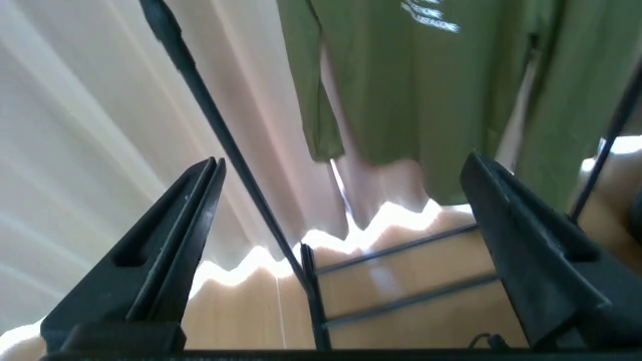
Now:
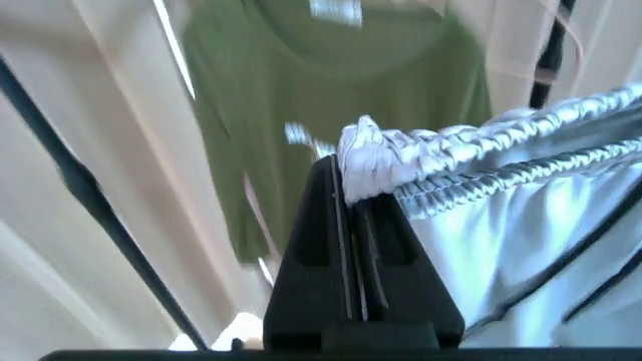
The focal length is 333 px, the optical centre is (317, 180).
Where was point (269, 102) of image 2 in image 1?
out of view
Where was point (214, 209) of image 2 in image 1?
[286, 96]
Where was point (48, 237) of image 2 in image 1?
[133, 121]
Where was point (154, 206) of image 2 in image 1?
[228, 92]
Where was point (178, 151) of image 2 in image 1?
[249, 25]
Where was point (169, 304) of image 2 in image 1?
[249, 181]
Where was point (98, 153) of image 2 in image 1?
hidden
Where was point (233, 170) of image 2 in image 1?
[309, 35]
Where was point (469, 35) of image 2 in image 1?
out of view
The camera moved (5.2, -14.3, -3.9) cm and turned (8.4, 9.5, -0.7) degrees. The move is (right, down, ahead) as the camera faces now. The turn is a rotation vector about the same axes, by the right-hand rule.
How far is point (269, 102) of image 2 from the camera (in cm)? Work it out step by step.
Match in image 1: out of view, so can't triangulate
Depth ≈ 46.6 cm
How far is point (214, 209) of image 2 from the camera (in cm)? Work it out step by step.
Match in image 1: (286, 96)
Lens distortion: small
Corrected for the turn = (286, 96) rotated by (-8.4, -9.5, 0.7) degrees = (231, 144)
Parallax in y = 144 - 209 = -65 px
Pixels from centre = 144 - 180 = -36 px
Depth = (focal length × move down - pixels from centre × move ahead) / parallax = (333 × (-14.3) - (-36) × (-3.9)) / (-65) = (-4761.9 - 140.4) / (-65) = -4902.3 / (-65) = 75.4 cm
